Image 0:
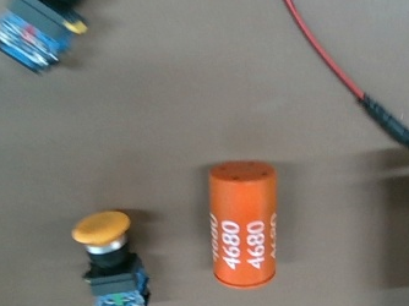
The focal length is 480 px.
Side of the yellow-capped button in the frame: left.
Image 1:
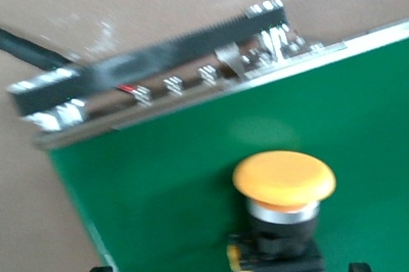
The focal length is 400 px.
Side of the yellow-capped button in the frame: right.
